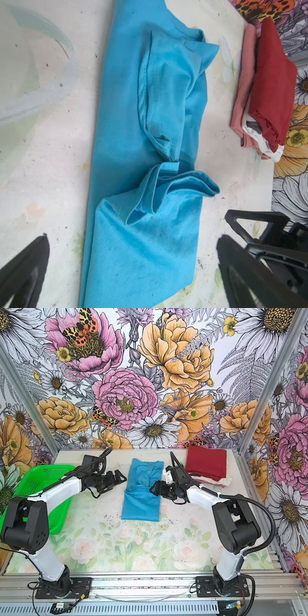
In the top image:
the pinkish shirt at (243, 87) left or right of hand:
right
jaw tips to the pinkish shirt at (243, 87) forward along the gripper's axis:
322 millimetres
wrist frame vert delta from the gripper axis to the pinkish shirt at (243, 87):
30 millimetres up
